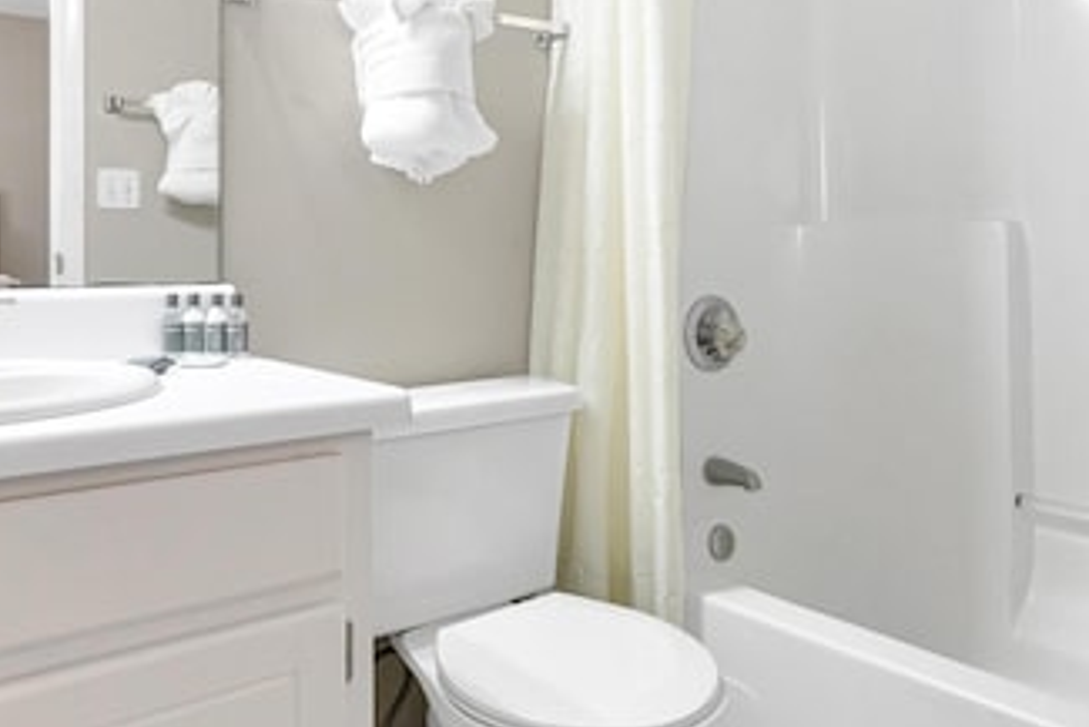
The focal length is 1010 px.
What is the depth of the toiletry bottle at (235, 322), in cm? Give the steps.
Endpoints: (233, 287), (233, 357)
True span ≈ 10.8 cm
Span in the image = 357 − 287 = 70 px
Distance = focal length × true span / span in the image = 1010 × 10.8 / 70 = 155.8 cm
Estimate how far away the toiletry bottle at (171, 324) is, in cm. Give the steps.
Endpoints: (173, 290), (173, 357)
True span ≈ 10.3 cm
Span in the image = 357 − 290 = 67 px
Distance = focal length × true span / span in the image = 1010 × 10.3 / 67 = 155.3 cm
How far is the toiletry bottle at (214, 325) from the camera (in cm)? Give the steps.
Endpoints: (216, 290), (216, 360)
True span ≈ 10.6 cm
Span in the image = 360 − 290 = 70 px
Distance = focal length × true span / span in the image = 1010 × 10.6 / 70 = 152.9 cm
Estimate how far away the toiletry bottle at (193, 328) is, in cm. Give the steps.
Endpoints: (193, 291), (193, 364)
True span ≈ 11.1 cm
Span in the image = 364 − 291 = 73 px
Distance = focal length × true span / span in the image = 1010 × 11.1 / 73 = 153.6 cm
